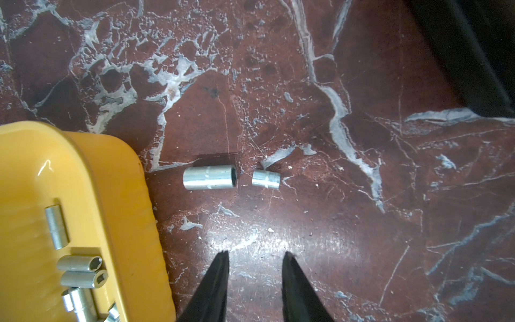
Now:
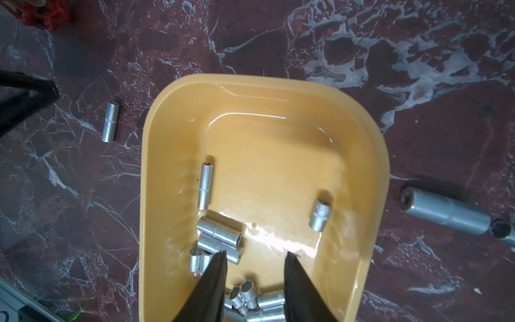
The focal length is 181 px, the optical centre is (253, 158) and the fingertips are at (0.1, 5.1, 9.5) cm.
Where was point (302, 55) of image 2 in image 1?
[89, 91]
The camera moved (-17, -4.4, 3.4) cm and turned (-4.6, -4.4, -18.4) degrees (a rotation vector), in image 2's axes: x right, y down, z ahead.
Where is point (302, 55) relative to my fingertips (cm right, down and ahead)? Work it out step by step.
In image 1: (89, 91)
Lens distortion: small
Corrected for the turn = (89, 91) rotated by (4.6, 4.4, 18.4) degrees = (137, 33)
Shift in x = 137 − 302 = -165 px
Pixels from centre = 137 − 253 = -116 px
Depth = (focal length × move right − pixels from centre × move ahead) ÷ shift = (181 × (-17) − (-116) × 3.4) ÷ (-165) = (-3077 − (-394.4)) ÷ (-165) = -2682.6 ÷ (-165) = 16.3 cm
Right of the camera ≈ 4.5 cm
Down from the camera ≈ -8.6 cm
Offset = (right, down, depth) − fingertips = (4.5, -8.6, 16.3) − (0.1, 5.1, 9.5) = (4.4, -13.7, 6.8) cm
Would the fingertips close on that exact spot? no
